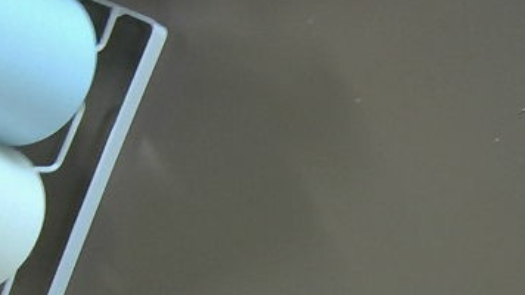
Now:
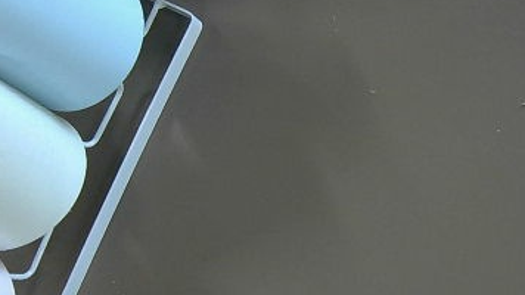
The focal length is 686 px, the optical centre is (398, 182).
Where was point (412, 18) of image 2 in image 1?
[396, 16]
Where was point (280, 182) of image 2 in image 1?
[261, 201]
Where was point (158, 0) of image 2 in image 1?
[115, 7]
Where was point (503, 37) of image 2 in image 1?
[497, 34]
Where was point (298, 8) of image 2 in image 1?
[271, 8]
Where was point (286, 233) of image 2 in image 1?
[270, 257]
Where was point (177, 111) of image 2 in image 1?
[146, 127]
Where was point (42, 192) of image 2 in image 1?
out of view
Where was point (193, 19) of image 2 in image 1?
[156, 27]
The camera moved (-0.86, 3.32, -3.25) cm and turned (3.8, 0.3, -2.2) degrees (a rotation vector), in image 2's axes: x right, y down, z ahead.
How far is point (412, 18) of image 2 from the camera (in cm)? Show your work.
Match in image 1: (396, 16)
Lens distortion: small
Corrected for the turn = (396, 16) rotated by (-3.8, -0.3, 2.2) degrees = (398, 63)
Shift in y = 63 - 18 = 45 px
Pixels from centre = 63 - 182 = -119 px
Depth = (focal length · move down - pixels from centre · move ahead) / shift = (686 · 3.32 - (-119) · (-3.25)) / 45 = (2277.52 - 386.75) / 45 = 1890.77 / 45 = 42.0 cm
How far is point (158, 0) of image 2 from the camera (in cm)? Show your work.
Match in image 1: (115, 7)
Lens distortion: small
Corrected for the turn = (115, 7) rotated by (-3.8, -0.3, 2.2) degrees = (121, 44)
Shift in y = 44 - 0 = 44 px
Pixels from centre = 44 - 182 = -138 px
Depth = (focal length · move down - pixels from centre · move ahead) / shift = (686 · 3.32 - (-138) · (-3.25)) / 44 = (2277.52 - 448.5) / 44 = 1829.02 / 44 = 41.6 cm
